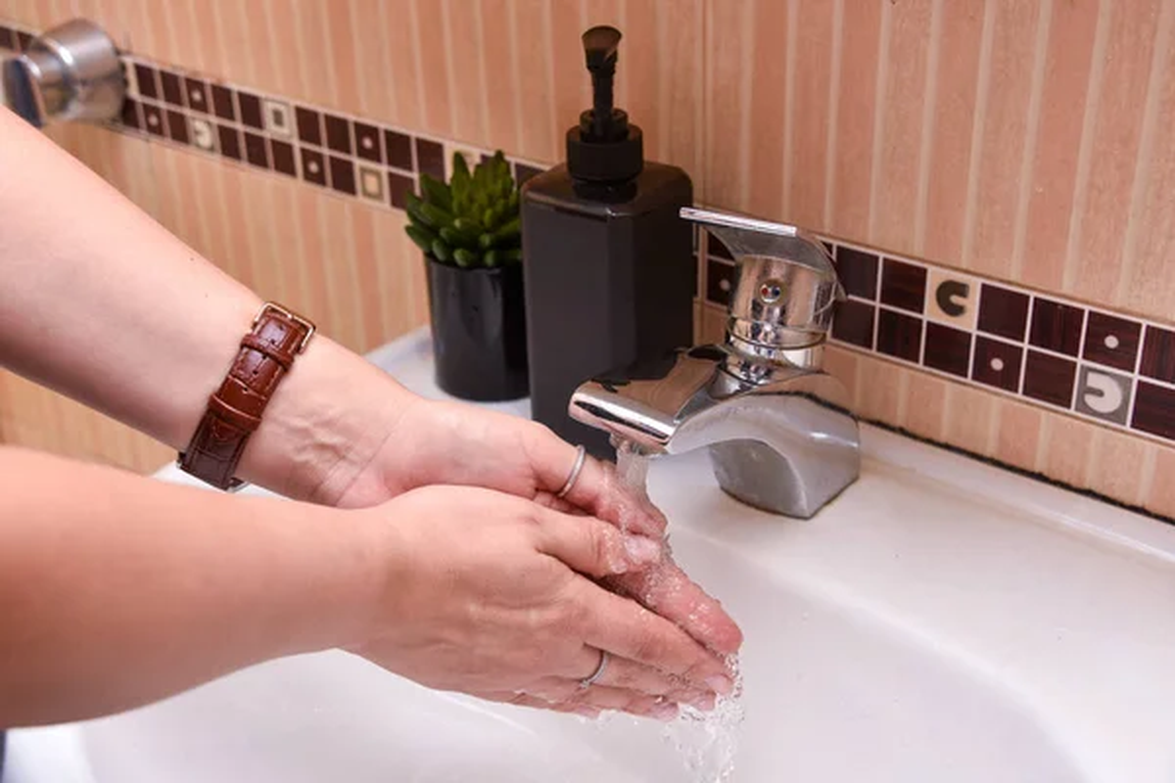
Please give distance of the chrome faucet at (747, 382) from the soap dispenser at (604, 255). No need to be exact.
roughly 96 millimeters

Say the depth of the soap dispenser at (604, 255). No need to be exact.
roughly 1035 millimeters

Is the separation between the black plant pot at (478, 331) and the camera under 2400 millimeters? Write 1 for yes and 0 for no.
1

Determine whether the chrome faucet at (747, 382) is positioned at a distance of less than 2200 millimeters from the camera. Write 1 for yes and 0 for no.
1

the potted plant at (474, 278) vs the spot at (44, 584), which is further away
the potted plant at (474, 278)

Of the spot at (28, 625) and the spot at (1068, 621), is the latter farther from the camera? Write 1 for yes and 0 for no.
1

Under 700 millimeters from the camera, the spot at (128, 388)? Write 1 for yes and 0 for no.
0

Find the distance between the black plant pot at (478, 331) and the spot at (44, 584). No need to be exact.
roughly 413 millimeters

